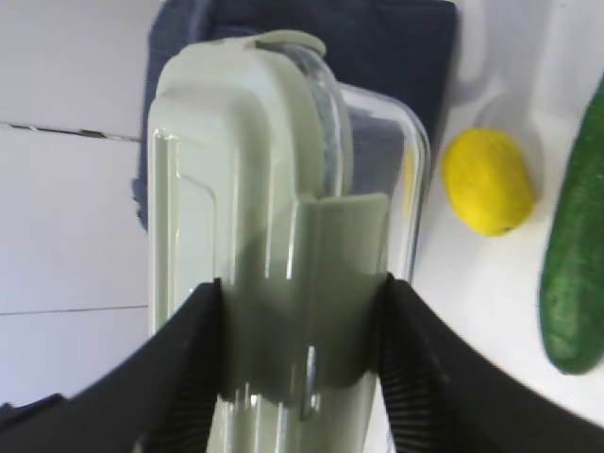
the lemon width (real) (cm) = 5.1
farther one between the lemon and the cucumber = lemon
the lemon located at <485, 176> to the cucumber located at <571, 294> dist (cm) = 8.1
